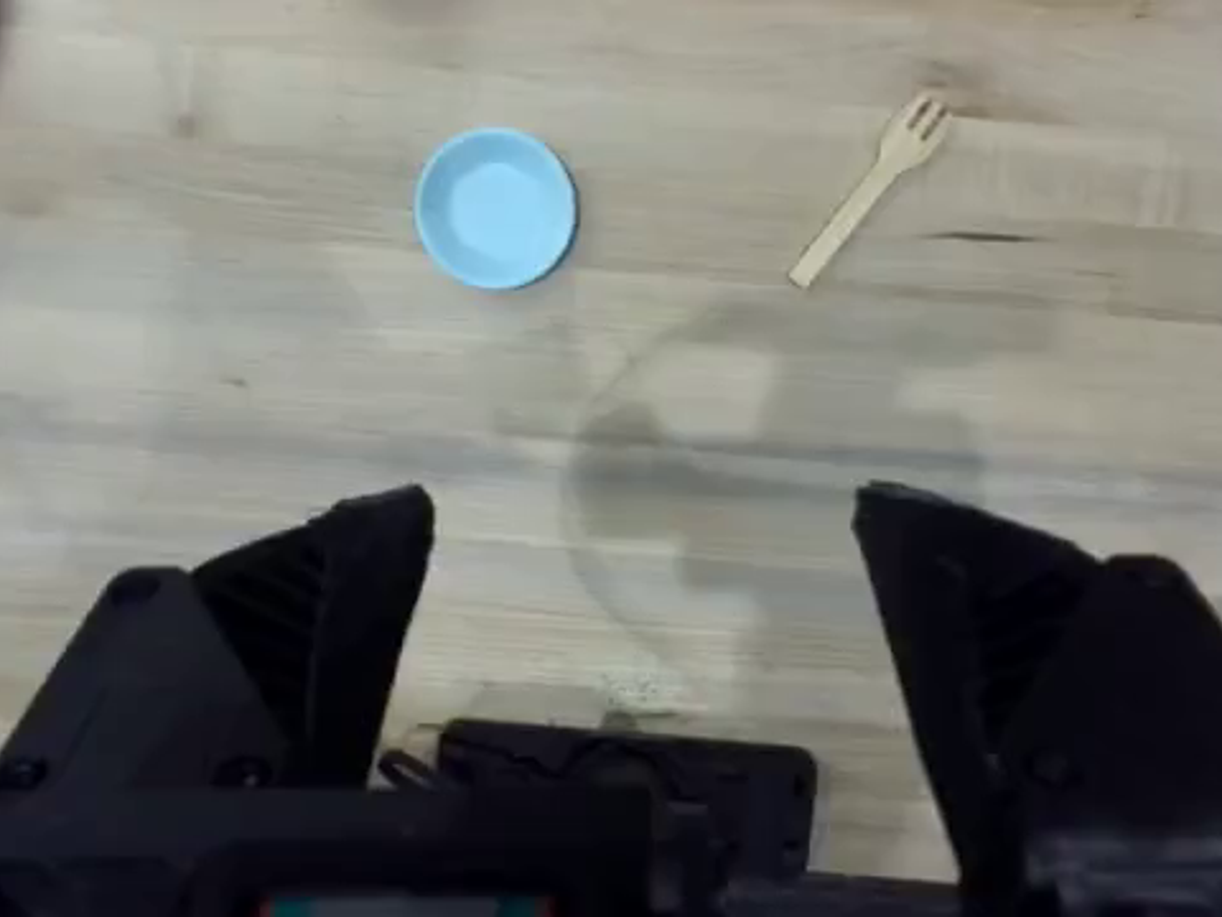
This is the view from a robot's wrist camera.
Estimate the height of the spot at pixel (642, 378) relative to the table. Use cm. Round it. 0 cm
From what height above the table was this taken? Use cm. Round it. 48 cm
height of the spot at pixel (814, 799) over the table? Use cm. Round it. 2 cm
